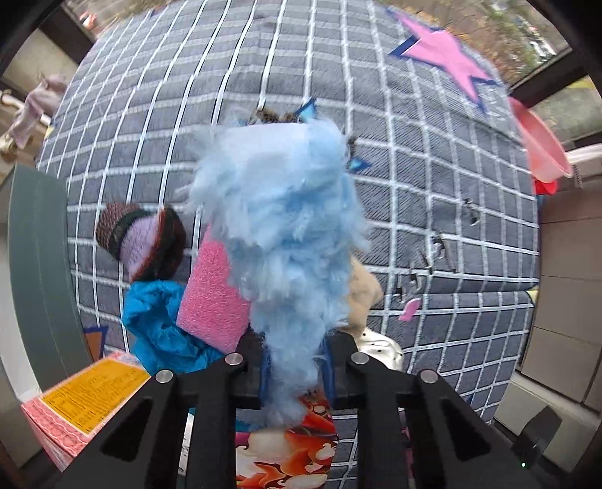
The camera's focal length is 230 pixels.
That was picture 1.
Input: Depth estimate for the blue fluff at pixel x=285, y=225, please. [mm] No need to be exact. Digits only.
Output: 73
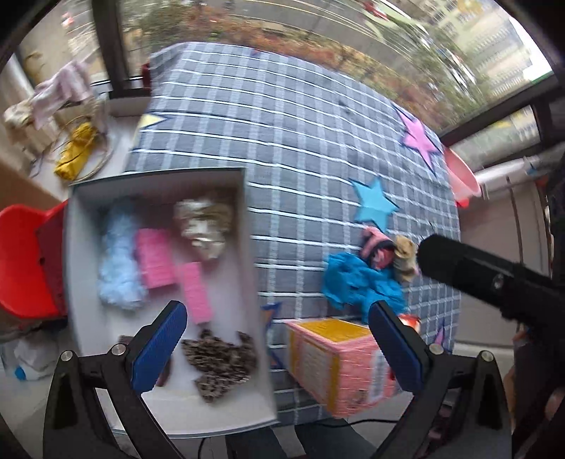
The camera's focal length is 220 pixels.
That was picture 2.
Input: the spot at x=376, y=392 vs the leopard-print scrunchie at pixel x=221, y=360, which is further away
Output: leopard-print scrunchie at pixel x=221, y=360
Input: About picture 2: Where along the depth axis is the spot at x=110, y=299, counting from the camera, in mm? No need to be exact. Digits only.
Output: 191
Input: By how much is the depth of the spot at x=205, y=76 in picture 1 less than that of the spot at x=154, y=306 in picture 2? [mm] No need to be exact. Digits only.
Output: 73
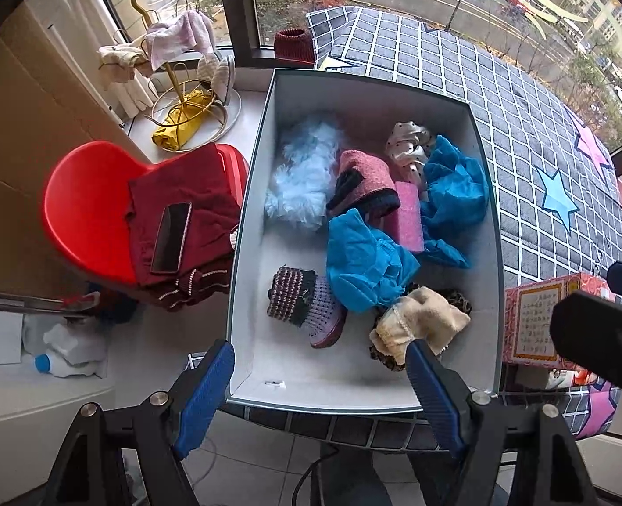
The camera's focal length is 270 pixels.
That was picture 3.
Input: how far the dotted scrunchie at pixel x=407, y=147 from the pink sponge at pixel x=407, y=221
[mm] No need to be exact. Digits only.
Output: 82
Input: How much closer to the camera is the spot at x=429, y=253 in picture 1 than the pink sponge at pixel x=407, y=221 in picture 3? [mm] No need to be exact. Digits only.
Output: 44
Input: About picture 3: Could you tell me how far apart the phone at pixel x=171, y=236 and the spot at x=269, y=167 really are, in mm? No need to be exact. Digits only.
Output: 361
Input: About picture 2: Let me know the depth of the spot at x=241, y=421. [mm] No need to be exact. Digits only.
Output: 178
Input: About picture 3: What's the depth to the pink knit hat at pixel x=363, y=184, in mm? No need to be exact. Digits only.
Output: 215
